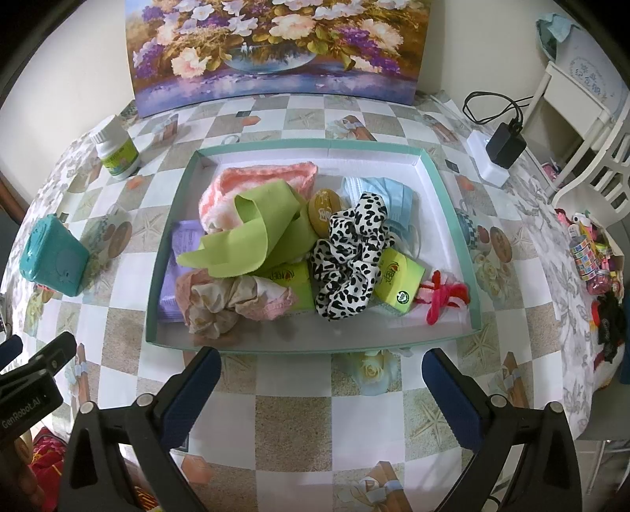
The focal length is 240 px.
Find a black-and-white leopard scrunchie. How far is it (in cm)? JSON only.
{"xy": [346, 260], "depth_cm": 17.7}
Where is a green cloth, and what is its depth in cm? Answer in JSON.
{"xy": [276, 232], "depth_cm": 14.0}
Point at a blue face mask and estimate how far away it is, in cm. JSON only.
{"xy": [397, 196], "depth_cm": 22.2}
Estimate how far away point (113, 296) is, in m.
0.197
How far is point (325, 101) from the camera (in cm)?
34.1
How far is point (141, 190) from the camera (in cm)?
25.4
